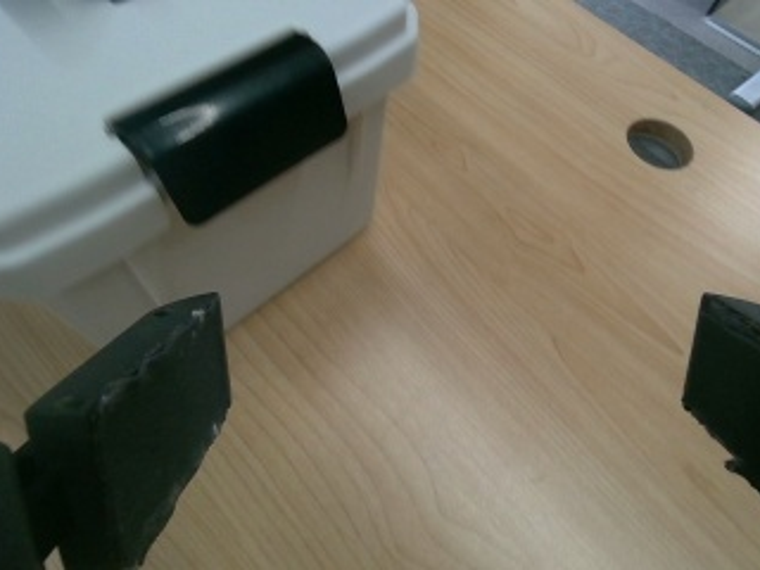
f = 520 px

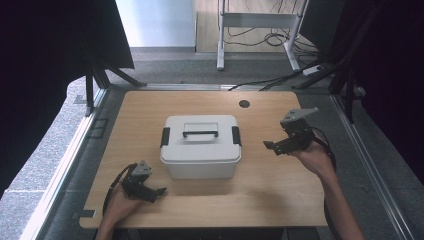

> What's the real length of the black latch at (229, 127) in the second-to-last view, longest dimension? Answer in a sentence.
The object referred to as the black latch at (229, 127) in the second-to-last view is roughly 71 mm long.
